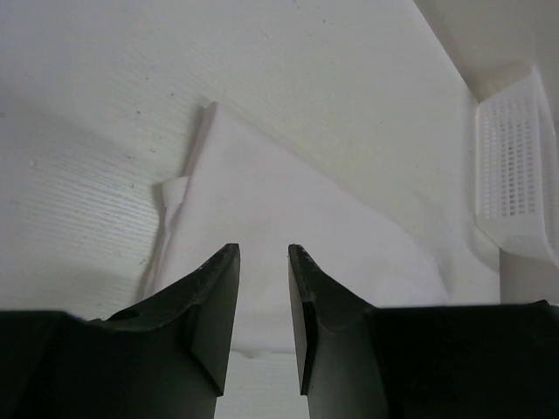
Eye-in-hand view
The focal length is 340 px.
**Tell me the distance from the viewpoint to the spot at pixel column 229, row 125. [mm]**
~253 millimetres

**Tell me the distance from the viewpoint to the spot at pixel column 526, row 30. [mm]**
~571 millimetres

**Tell me the distance from the viewpoint to the spot at pixel column 406, row 60. [mm]**
~478 millimetres

**Tell me the distance from the viewpoint to the spot at pixel column 357, row 38. [mm]**
~390 millimetres

**Tell me the distance from the viewpoint to the spot at pixel column 185, row 250. [mm]**
~220 millimetres

**Tell me the distance from the viewpoint to the spot at pixel column 235, row 24. [mm]**
~266 millimetres

